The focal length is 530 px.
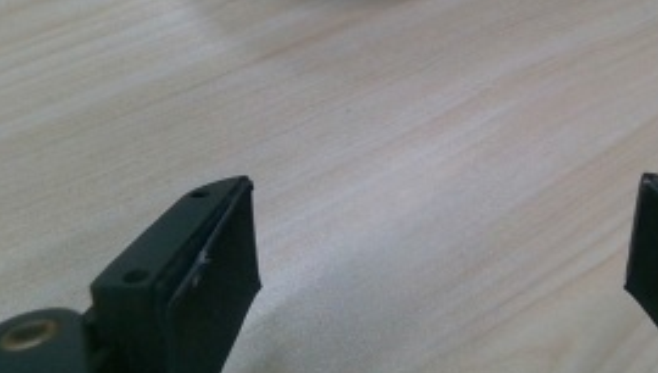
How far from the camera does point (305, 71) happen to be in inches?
6.73

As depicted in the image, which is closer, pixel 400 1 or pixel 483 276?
pixel 483 276

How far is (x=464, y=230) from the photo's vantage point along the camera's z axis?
0.491 ft

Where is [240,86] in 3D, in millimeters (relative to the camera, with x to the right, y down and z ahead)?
(-27, -31, 167)

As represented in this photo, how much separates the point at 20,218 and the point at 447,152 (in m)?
0.12

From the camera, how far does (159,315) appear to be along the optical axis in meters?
0.07

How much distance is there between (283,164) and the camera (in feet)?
0.51

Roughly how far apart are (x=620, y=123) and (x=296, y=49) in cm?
11.3

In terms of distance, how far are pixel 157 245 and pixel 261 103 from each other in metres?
0.09

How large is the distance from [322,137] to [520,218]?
0.06 m

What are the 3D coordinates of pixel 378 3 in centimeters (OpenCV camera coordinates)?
(1.8, -6.5, 18.7)

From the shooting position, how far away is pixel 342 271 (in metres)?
0.14

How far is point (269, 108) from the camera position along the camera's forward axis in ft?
0.54

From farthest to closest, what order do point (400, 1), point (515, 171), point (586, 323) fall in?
point (400, 1)
point (515, 171)
point (586, 323)

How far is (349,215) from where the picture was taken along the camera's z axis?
0.15 metres

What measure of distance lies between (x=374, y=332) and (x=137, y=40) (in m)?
0.12

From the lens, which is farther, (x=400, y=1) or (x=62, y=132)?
(x=400, y=1)

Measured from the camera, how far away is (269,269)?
0.14 m

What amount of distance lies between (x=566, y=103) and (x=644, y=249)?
0.316ft

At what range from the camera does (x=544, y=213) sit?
0.15 metres

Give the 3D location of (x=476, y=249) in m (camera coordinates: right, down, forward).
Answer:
(0.042, 0.018, 0.147)

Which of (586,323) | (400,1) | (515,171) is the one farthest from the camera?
(400,1)

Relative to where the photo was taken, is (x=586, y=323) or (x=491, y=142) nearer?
(x=586, y=323)
